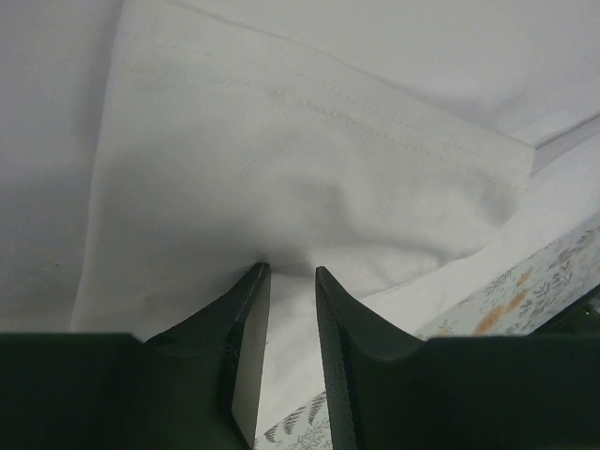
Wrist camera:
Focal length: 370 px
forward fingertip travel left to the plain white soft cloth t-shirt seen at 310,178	0.6 inches
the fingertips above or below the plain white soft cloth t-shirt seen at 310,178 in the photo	below
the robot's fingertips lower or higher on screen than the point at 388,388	higher
